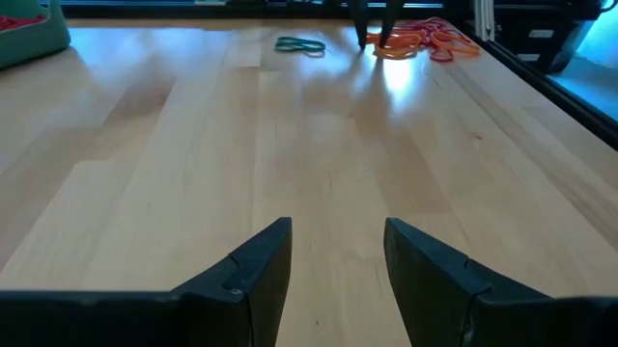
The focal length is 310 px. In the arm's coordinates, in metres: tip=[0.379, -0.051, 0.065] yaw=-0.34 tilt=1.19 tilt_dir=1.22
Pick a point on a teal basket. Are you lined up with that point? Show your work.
Teal basket: pixel (37, 40)
Spot straight below the gripper: (328, 323)
Gap right in the picture ≈ -0.328 m
Gap up in the picture ≈ 0.304 m
Picture right, in the arm's axes = (cos(yaw), sin(yaw)) = (cos(-0.34), sin(-0.34)) = (0.943, -0.333)
Picture up, in the arm's axes = (-sin(yaw), cos(yaw)) = (0.333, 0.943)
Move = gap right × picture right + gap up × picture up = -0.328 × (0.943, -0.333) + 0.304 × (0.333, 0.943) = (-0.208, 0.396) m
Target = tip + move = (0.379, -0.051) + (-0.208, 0.396) = (0.171, 0.345) m
Distance to move = √((-0.208)² + 0.396²) = 0.447 m
Lined up (within 0.02 m)? 0.447 ≥ 0.02, so no
